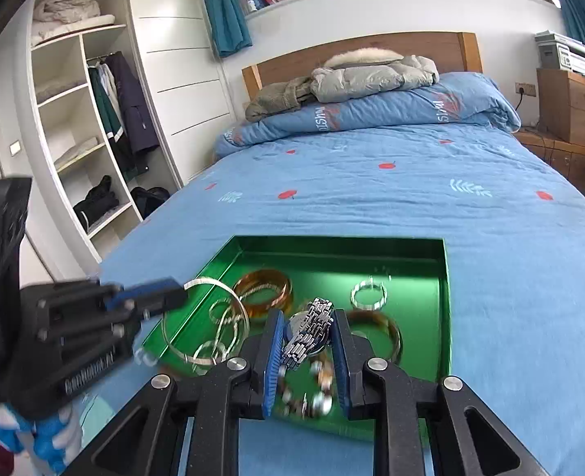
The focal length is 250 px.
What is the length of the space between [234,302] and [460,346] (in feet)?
0.81

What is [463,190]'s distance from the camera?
397 millimetres

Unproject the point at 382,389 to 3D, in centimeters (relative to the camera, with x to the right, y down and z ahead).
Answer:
(2.8, 4.9, 6.6)

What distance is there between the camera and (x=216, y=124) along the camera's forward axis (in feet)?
5.45

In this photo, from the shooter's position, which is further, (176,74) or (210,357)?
(176,74)

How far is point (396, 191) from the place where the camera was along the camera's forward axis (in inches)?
17.62

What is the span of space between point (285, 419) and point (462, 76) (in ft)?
4.77

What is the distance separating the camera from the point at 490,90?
2.375 ft

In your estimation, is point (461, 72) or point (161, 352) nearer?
point (161, 352)

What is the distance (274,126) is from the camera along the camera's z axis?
1176mm

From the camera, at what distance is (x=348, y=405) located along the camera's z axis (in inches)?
2.56

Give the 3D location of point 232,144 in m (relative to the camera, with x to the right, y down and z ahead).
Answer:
(-0.326, -0.510, 1.276)

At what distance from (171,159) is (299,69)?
99.3 centimetres

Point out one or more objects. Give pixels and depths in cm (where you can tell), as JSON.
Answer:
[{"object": "big silver bangle", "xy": [203, 323]}, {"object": "steel watch", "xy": [309, 331], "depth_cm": 11.5}, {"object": "open wardrobe", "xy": [85, 135]}]

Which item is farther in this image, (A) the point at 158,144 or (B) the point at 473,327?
(A) the point at 158,144

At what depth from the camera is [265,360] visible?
0.268 feet

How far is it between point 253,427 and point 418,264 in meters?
0.25

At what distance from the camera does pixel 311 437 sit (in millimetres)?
148
